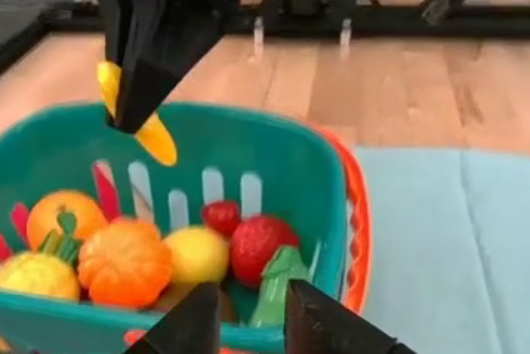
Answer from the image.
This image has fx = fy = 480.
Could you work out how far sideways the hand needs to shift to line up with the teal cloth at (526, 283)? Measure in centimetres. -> right by 19.0 cm
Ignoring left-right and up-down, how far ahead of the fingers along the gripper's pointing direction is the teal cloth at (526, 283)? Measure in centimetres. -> 17.6 cm
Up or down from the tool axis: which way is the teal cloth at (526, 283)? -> down
